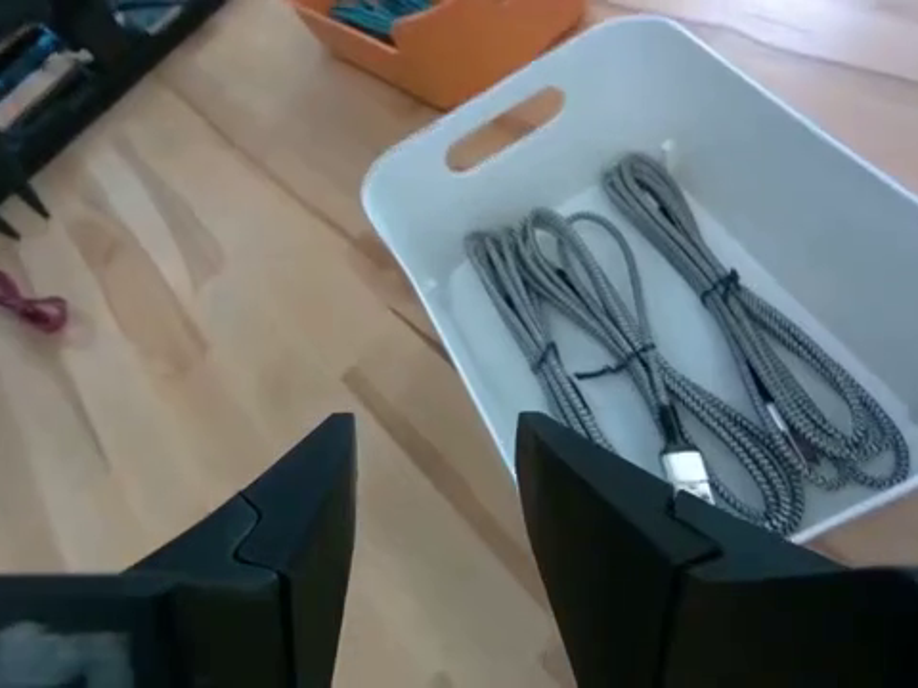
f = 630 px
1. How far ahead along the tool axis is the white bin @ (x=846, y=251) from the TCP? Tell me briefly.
About 10.2 cm, forward only.
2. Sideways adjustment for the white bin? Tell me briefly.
For the white bin: 13.6 cm right.
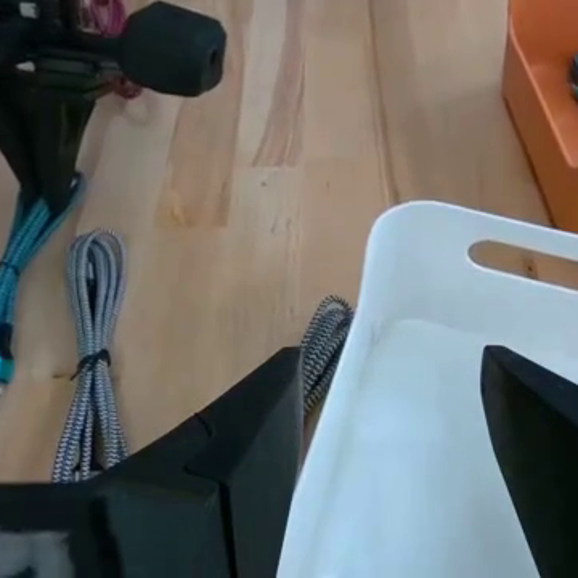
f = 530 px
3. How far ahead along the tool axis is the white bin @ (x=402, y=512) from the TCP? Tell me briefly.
About 7.6 cm, forward only.
